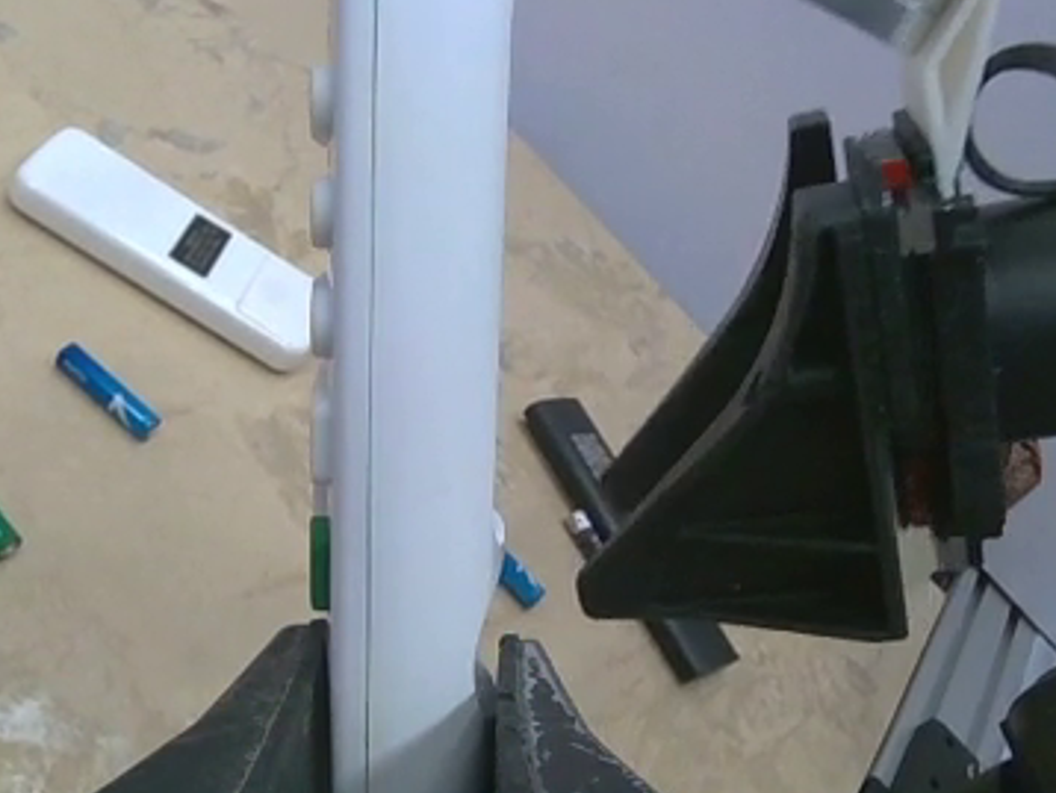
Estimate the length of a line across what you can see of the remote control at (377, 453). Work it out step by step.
Physical size ≈ 1.9 cm
Edges: (312, 452), (495, 457)
Size in pixels = √((495 − 312)² + (457 − 452)²) = 183 px
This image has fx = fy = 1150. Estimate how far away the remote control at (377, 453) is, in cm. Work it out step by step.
Distance = focal length × physical size / size in pixels = 1150 × 1.9 / 183 = 11.9 cm
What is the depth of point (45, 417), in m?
0.399
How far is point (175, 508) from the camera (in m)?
0.408
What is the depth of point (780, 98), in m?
0.720
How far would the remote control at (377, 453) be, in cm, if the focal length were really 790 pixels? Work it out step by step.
Distance = focal length × physical size / size in pixels = 790 × 1.9 / 183 = 8.2 cm
